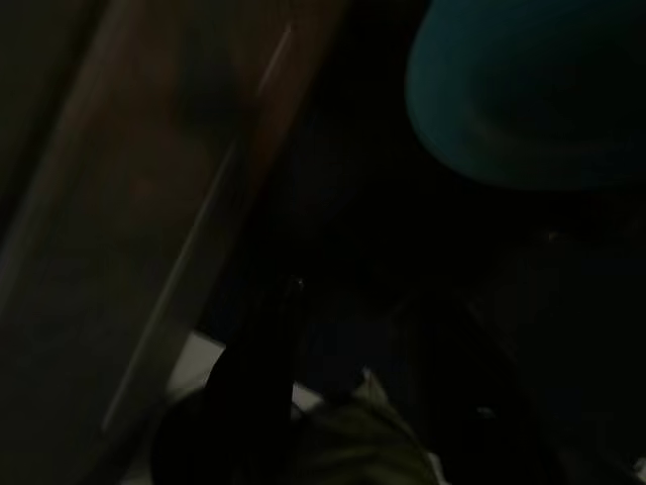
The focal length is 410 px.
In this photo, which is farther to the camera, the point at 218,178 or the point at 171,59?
the point at 218,178

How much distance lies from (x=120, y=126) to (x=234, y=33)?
133mm

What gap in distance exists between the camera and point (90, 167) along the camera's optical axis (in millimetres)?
213

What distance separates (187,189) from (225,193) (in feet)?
0.384

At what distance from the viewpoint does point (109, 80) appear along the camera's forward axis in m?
0.198

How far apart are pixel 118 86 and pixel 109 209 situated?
0.258ft

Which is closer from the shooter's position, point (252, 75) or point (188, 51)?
point (188, 51)

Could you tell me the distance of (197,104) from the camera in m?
0.303

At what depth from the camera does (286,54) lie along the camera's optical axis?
0.440 metres

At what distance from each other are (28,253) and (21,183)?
0.040 m

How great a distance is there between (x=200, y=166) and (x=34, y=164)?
193mm

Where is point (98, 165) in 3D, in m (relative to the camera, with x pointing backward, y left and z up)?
(-0.219, 0.121, 0.039)

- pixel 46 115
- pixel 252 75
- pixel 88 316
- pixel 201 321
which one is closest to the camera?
pixel 46 115

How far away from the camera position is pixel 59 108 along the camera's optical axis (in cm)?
17.6

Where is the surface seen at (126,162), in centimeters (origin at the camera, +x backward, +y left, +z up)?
(-24.6, 12.0, 4.5)

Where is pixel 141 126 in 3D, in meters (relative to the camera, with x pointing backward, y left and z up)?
(-0.245, 0.110, 0.066)

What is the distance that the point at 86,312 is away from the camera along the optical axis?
28.2 centimetres

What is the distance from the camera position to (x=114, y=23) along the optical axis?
0.606ft

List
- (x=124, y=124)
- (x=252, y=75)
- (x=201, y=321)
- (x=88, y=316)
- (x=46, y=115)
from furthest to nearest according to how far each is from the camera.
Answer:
(x=201, y=321), (x=252, y=75), (x=88, y=316), (x=124, y=124), (x=46, y=115)

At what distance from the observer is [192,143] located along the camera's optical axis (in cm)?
32.7

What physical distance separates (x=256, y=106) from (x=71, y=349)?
289 mm

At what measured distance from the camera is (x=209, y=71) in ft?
0.978

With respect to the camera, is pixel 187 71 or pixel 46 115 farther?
pixel 187 71
